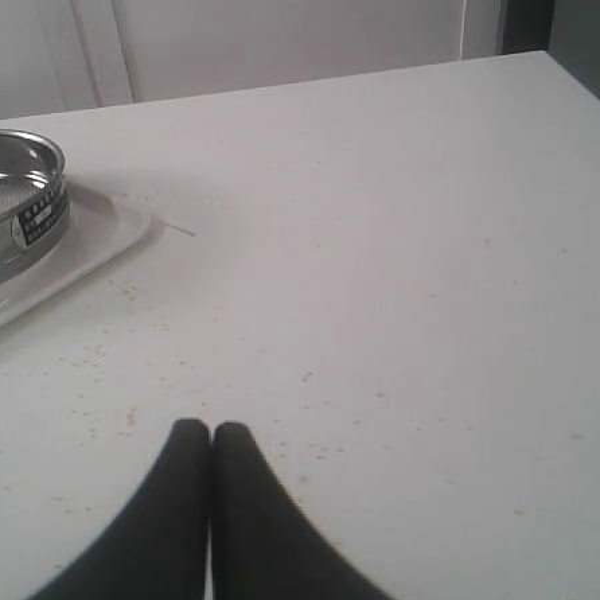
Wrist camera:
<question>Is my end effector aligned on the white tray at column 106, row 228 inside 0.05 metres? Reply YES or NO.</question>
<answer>NO.</answer>
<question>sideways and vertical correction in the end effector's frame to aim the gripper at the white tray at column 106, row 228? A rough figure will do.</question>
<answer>Left 3 inches, down 2 inches.</answer>
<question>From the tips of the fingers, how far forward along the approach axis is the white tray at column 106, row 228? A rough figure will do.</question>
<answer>15 inches.</answer>
